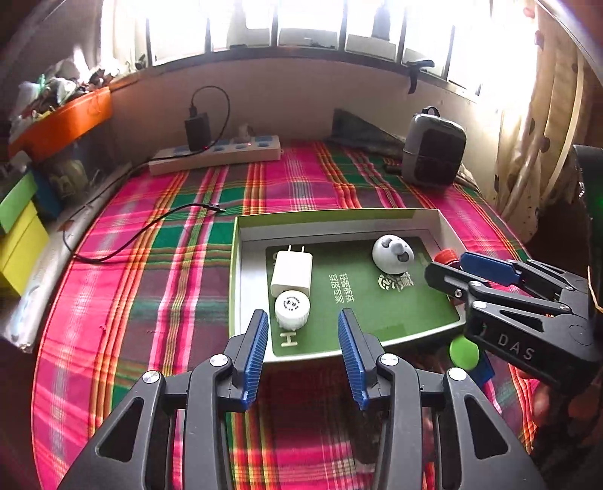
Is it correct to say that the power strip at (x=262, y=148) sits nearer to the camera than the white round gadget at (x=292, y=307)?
No.
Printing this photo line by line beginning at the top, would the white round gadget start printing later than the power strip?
Yes.
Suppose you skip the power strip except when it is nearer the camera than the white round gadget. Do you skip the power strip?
Yes.
